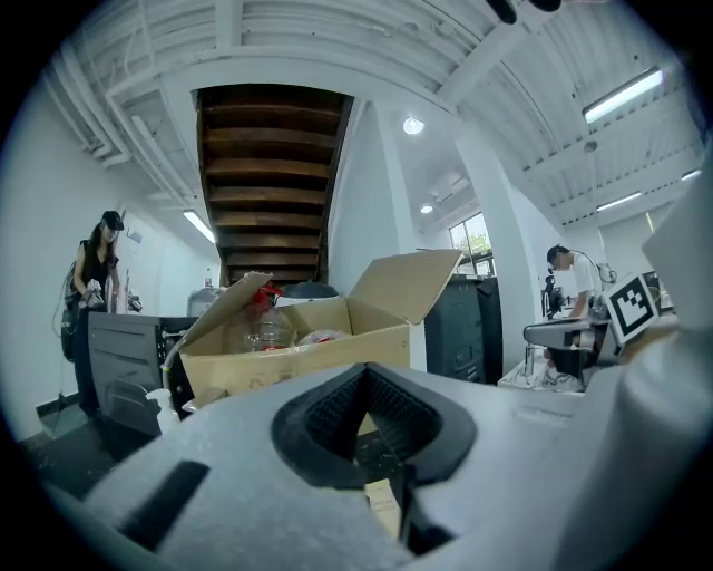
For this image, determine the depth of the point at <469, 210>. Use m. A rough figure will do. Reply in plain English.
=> Looking through the camera, the point at <469, 210> is about 5.2 meters away.
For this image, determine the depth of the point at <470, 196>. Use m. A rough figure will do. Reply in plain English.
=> Looking through the camera, the point at <470, 196> is about 4.8 meters away.
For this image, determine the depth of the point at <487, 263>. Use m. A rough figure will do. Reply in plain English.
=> Looking through the camera, the point at <487, 263> is about 5.2 meters away.
